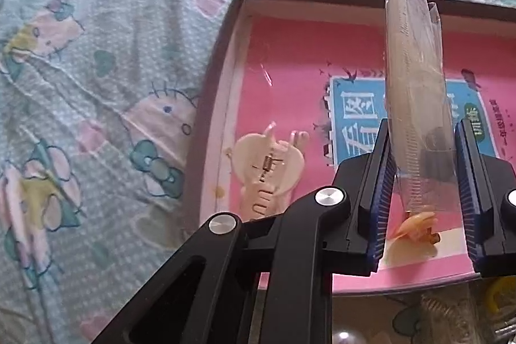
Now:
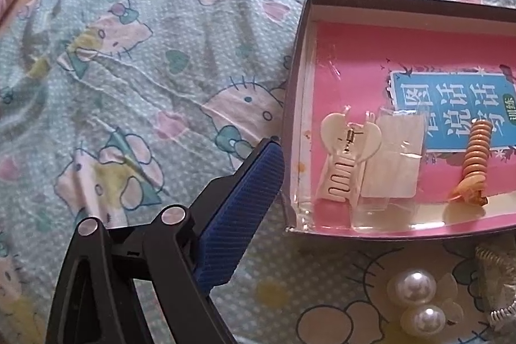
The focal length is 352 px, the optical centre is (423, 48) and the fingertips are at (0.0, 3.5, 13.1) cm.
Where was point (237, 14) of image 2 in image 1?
[168, 9]
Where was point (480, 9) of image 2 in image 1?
[443, 4]
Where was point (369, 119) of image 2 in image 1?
[293, 142]
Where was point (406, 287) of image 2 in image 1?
out of view
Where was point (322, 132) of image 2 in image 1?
[237, 156]
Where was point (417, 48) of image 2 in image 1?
[365, 49]
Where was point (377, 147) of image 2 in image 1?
[299, 177]
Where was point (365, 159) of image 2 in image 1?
[288, 189]
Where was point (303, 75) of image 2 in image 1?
[228, 81]
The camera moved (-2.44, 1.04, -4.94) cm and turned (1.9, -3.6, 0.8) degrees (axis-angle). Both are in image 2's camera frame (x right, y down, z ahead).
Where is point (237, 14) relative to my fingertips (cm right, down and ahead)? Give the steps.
Same point in image 1: (168, 9)
Lens distortion: too large to triangulate
Estimated depth ≈ 31.3 cm
Right of the camera ≈ -18.5 cm
Down from the camera ≈ -3.3 cm
Offset = (right, down, depth) − fingertips = (-18.5, -3.3, 31.3) − (0.0, 3.5, 13.1) = (-18.5, -6.8, 18.2) cm
Between the fingers? no
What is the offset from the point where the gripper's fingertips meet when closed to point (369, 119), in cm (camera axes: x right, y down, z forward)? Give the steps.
Same point in image 1: (293, 142)
Lens distortion: too large to triangulate
Estimated depth ≈ 23.6 cm
Right of the camera ≈ -3.8 cm
Down from the camera ≈ 4.9 cm
Offset = (right, down, depth) − fingertips = (-3.8, 4.9, 23.6) − (0.0, 3.5, 13.1) = (-3.8, 1.4, 10.5) cm
Between the fingers? no
